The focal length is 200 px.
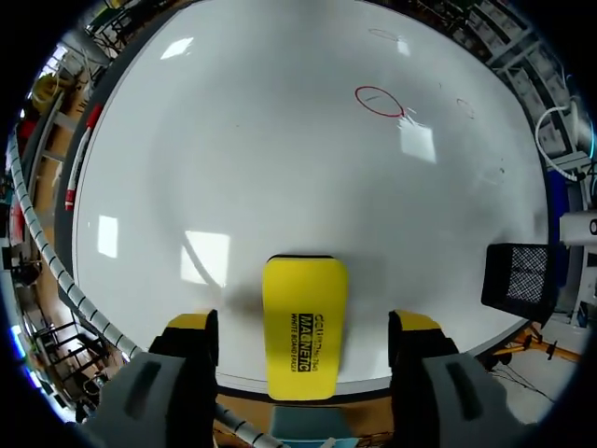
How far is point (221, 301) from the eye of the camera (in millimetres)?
129

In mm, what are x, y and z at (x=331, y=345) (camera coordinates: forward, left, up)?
(108, -18, -74)

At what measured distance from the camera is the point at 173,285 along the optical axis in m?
0.127

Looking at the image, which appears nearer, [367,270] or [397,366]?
[397,366]

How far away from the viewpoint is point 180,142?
0.131 m

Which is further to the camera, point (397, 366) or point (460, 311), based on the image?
point (460, 311)

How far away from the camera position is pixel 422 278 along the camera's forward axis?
0.462ft

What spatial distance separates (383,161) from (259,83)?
12.8 centimetres

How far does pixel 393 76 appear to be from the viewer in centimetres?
14.7

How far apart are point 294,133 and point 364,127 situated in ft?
0.191

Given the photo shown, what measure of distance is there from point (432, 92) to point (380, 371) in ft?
0.985

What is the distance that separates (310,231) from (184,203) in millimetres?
98

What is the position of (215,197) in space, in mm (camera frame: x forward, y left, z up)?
(132, 64, 23)

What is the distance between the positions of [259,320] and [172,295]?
0.246 ft

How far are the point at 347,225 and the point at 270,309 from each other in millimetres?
77

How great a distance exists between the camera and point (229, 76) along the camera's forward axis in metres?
0.135

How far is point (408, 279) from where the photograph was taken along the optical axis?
0.140m

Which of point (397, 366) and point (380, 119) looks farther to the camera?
point (380, 119)

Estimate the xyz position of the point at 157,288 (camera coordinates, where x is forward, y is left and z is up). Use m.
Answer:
(0.125, 0.122, -0.050)

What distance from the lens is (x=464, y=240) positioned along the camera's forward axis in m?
0.146

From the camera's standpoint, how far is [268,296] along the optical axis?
4.22 inches
